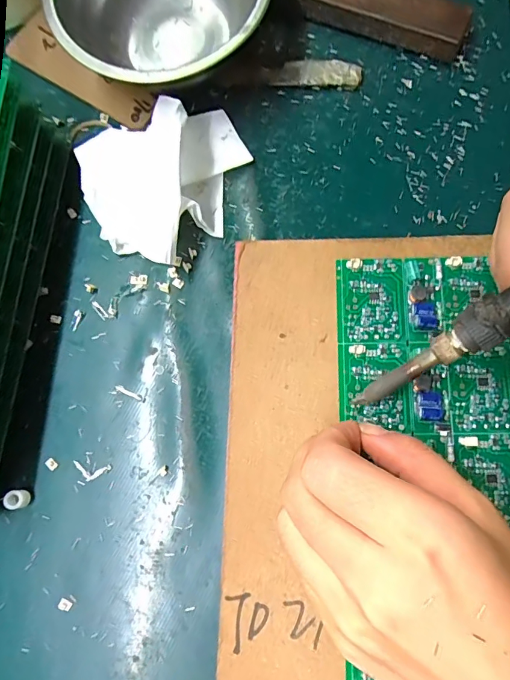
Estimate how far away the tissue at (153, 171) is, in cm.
24.4
